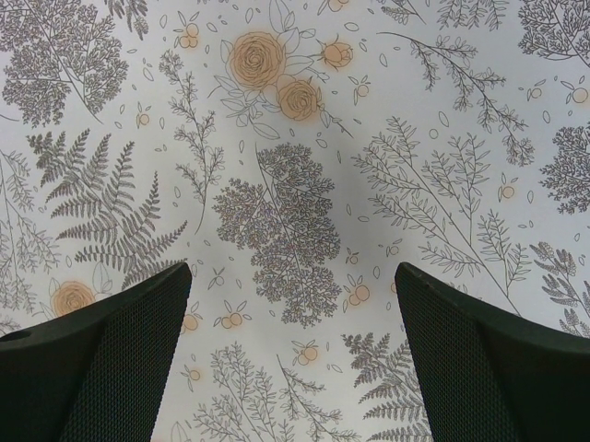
**From this vantage point, how far off is point (254, 384)?**
I'd say 0.275m.

**Tell me the distance from the viewpoint to point (211, 421).**
Close to 0.284m.

**Distance of point (292, 154) from the lens?**
Roughly 0.253m.

**Give the depth of point (415, 236) relative to the camera.**
Somewhere near 0.248m.

**Compare point (543, 415) with point (15, 128): which one is closer to the camera?**
Going with point (543, 415).

**What's the distance to point (36, 52) from the camera position?**
0.271m.

